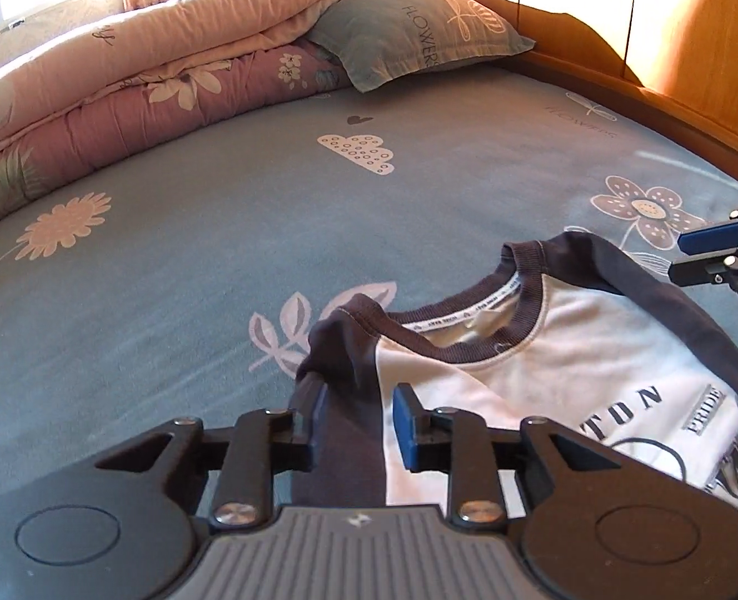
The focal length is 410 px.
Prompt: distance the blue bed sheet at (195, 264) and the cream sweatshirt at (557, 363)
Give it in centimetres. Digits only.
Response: 30.4

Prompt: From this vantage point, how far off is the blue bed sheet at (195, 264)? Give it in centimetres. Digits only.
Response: 34.7

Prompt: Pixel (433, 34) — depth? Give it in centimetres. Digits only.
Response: 60.2

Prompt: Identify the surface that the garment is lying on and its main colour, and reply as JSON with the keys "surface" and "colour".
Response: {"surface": "bed", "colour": "blue-grey"}

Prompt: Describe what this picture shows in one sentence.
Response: A robot gripper is positioned over a white and dark long-sleeved top lying on a bed with a blue-grey patterned sheet, with a pillow and a pink floral quilt at the back and part of another gripper at the right edge.

